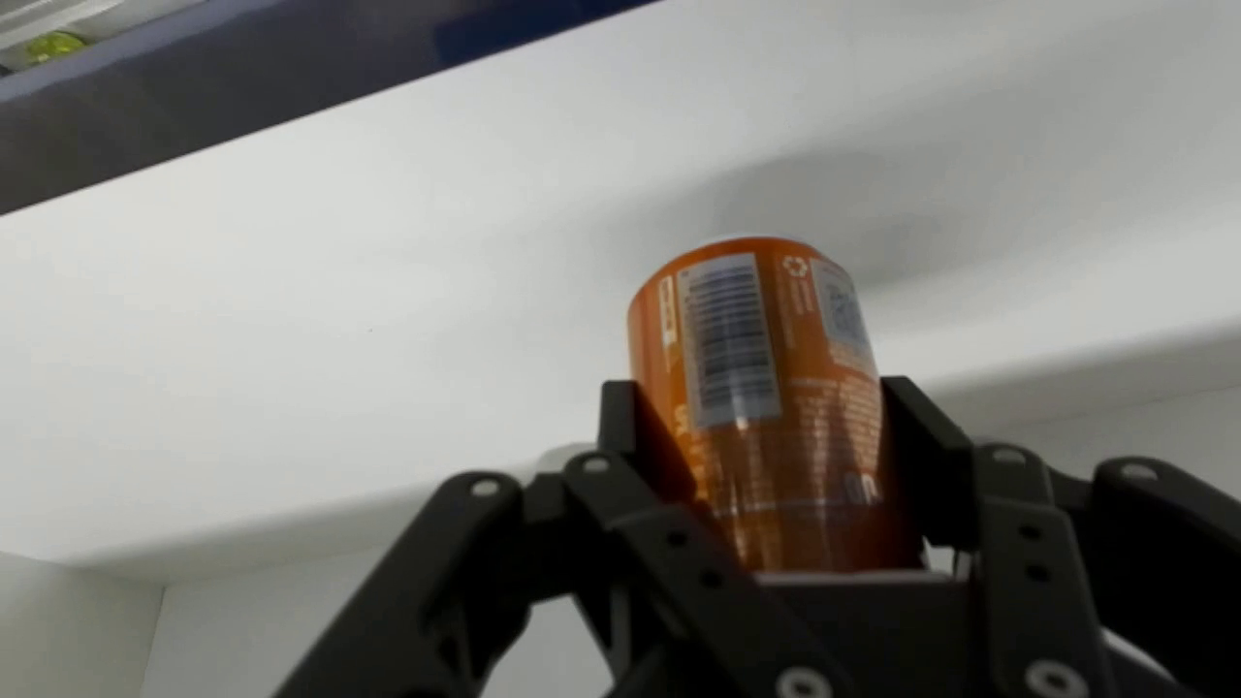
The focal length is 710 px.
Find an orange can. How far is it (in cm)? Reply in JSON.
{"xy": [770, 417], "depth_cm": 13.2}
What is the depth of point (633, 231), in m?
0.22
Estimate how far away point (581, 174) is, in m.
0.20
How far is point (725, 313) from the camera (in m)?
0.15
